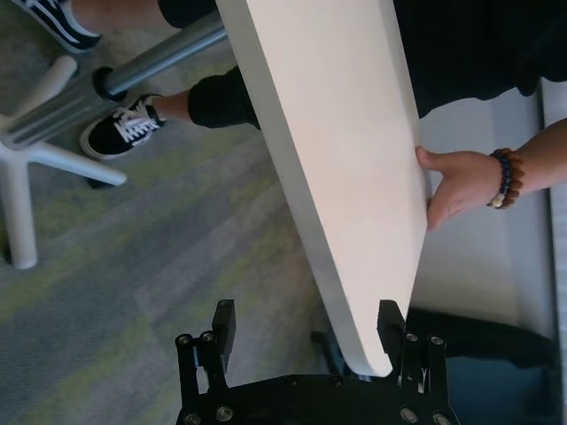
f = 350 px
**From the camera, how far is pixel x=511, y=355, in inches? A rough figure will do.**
54

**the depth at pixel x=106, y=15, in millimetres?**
765

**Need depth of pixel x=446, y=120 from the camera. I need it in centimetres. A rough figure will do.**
124

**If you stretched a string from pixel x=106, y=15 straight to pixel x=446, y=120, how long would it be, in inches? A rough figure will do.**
43

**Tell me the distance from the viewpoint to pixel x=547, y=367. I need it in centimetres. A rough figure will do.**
136

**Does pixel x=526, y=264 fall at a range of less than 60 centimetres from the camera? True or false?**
false

